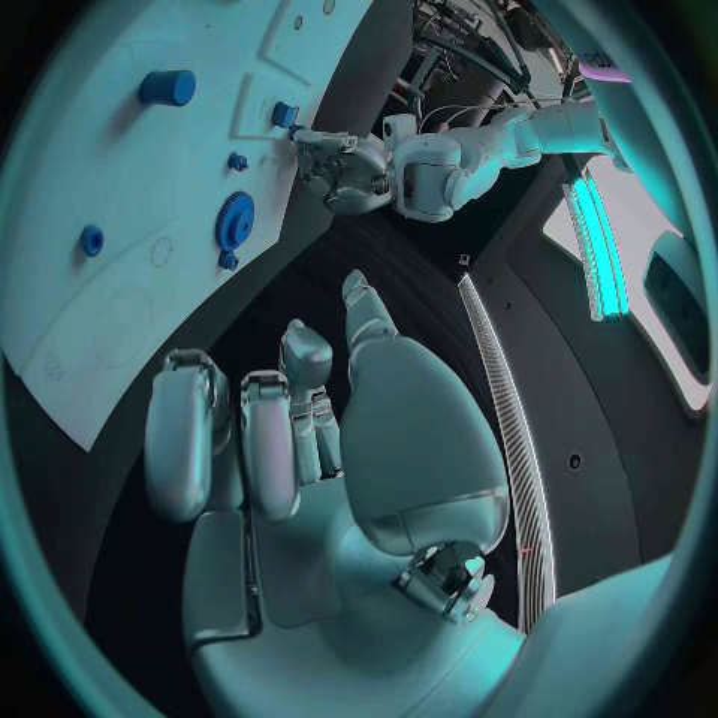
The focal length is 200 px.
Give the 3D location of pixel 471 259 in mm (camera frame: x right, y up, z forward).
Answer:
(1736, 1157, 2529)

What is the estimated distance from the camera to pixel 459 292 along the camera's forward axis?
8.797ft

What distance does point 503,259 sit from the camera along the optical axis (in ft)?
6.439

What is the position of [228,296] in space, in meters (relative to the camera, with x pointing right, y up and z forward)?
(-0.207, 0.081, 0.290)

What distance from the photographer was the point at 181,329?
0.662 feet

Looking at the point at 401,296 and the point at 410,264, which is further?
the point at 410,264

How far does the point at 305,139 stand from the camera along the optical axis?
192 millimetres

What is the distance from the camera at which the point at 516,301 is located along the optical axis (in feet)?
5.196

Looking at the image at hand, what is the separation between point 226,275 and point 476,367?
6.146ft

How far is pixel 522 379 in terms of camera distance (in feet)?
4.140

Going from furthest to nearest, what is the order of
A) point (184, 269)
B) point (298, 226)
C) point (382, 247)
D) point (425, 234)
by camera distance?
point (425, 234) → point (382, 247) → point (298, 226) → point (184, 269)

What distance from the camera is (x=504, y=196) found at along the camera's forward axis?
6.725ft

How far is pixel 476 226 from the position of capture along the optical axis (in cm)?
233.1

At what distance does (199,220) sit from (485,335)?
227.7 cm

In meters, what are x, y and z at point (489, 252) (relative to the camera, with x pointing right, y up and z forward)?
(1.886, 1.174, 2.272)

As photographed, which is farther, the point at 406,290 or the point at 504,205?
the point at 504,205

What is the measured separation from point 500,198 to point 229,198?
133.41 inches

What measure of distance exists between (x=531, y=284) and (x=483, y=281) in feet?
2.509

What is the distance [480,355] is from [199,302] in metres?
2.185

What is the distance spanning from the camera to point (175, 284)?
0.505 ft

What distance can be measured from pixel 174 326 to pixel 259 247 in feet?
0.603

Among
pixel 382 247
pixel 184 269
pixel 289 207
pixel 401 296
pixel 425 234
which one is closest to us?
pixel 184 269

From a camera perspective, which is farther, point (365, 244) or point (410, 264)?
point (410, 264)
